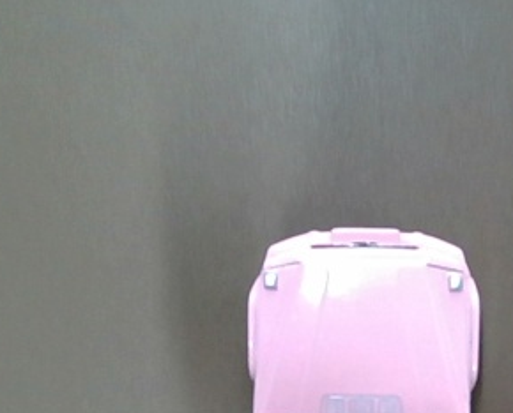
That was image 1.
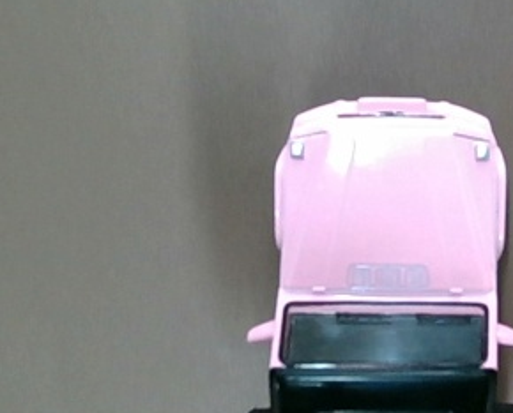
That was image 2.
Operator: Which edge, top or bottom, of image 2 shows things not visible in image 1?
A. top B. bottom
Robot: B. bottom
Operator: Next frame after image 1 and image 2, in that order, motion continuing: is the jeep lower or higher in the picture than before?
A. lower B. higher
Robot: B. higher
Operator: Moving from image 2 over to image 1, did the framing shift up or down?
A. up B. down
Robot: A. up
